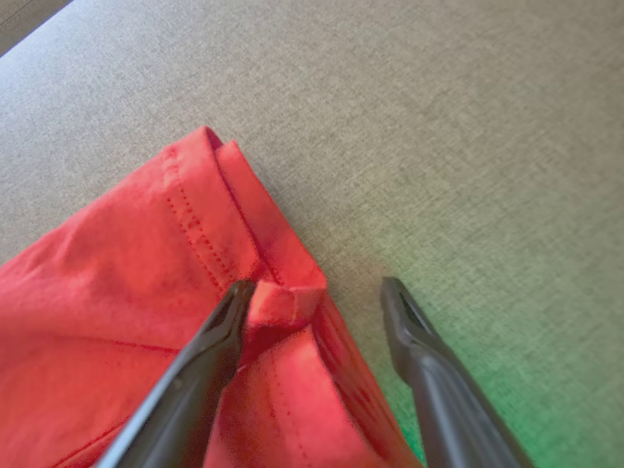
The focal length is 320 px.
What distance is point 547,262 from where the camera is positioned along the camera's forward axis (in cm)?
8.6

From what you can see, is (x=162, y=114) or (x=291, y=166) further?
(x=162, y=114)

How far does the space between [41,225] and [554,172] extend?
18.7 centimetres

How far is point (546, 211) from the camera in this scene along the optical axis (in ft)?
0.30

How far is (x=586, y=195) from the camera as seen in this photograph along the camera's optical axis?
3.54 inches

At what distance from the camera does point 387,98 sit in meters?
0.12

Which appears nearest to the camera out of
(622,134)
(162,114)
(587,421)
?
(587,421)

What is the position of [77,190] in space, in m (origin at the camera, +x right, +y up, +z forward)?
(-0.097, 0.018, 0.132)

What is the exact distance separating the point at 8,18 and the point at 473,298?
55.7 cm

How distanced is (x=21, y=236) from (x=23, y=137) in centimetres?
5.9

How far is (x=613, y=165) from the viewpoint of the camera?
3.58 inches

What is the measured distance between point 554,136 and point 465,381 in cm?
8.1

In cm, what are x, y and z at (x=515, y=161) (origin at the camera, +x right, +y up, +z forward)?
(6.1, 2.2, 9.7)

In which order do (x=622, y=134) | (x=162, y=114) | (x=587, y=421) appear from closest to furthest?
(x=587, y=421), (x=622, y=134), (x=162, y=114)

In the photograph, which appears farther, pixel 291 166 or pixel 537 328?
pixel 291 166

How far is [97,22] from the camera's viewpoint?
7.21 inches

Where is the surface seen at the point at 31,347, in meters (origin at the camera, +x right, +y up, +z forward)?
(-0.100, -0.040, 0.108)

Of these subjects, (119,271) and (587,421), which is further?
(119,271)

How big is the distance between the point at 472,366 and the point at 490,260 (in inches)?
1.16

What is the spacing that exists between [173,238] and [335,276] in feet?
0.17

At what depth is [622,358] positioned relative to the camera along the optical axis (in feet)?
0.25

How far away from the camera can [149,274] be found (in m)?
0.10

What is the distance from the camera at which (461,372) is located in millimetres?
65
